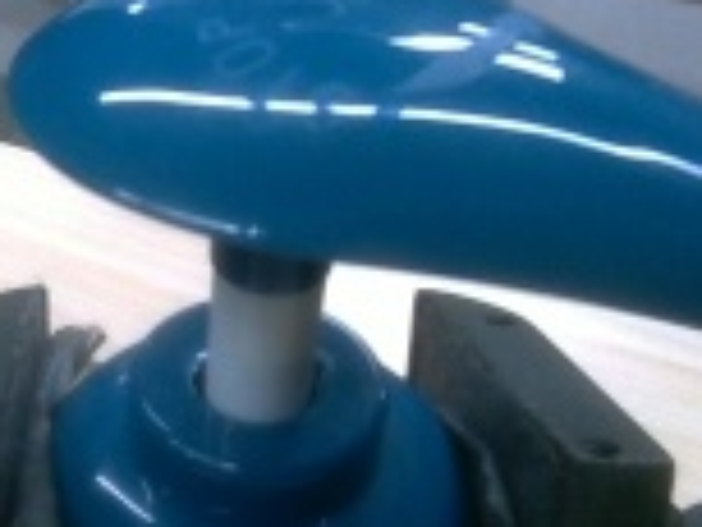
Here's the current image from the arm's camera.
Compute the depth of pixel (x=121, y=446) in camera coordinates.
=> Approximately 3.0 inches.
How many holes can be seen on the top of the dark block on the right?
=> There are two holes.
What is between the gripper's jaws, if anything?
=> a glossy blue pump-top object
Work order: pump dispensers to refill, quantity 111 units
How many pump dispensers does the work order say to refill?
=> 111 units
Does pixel (x=167, y=245) lie farther from the camera than the spot at (x=245, y=524)? Write 1 for yes and 0 for no.
=> 1
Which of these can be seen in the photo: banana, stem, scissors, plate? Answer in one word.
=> stem
